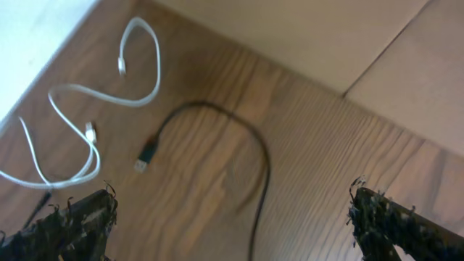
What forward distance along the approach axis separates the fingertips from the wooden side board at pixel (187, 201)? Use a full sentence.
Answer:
To be level with the wooden side board at pixel (187, 201), the gripper must still advance 0.160 m.
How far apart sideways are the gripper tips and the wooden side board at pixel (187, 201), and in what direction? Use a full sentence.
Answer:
The lateral move that lines the hand up with the wooden side board at pixel (187, 201) is 0.055 m to the left.
